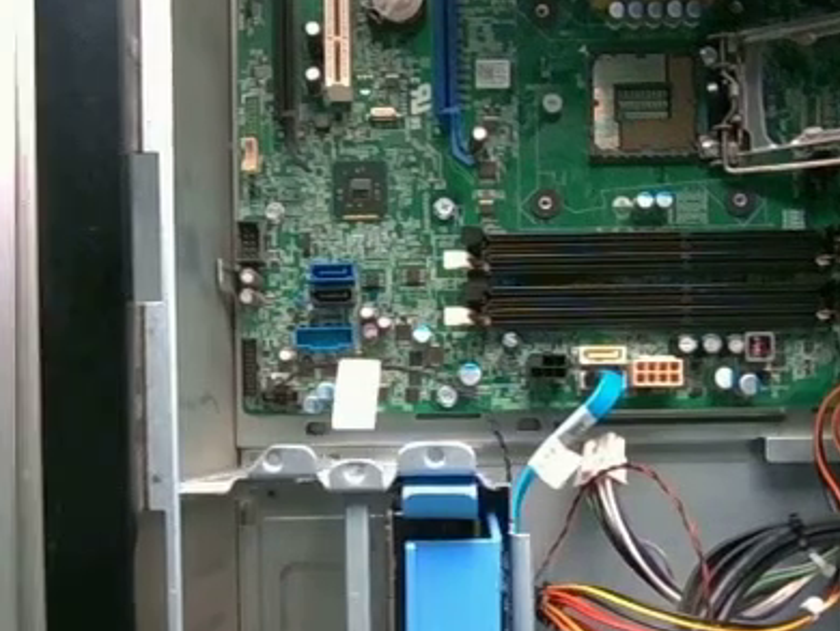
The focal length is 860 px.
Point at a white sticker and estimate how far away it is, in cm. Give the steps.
Pixel: (356, 375)
Edges: (353, 428), (359, 360)
Size in the image = sqrt((359 - 353)^2 + (428 - 360)^2) = 68 px
Actual size ≈ 2.3 cm
Distance from the camera = focal length * actual size / size in the image = 860 * 2.3 / 68 = 29.1 cm
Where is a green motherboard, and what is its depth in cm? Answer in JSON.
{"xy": [492, 203], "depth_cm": 32.5}
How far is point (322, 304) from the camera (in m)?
0.322
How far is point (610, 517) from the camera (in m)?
0.314
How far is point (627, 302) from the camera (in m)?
0.322
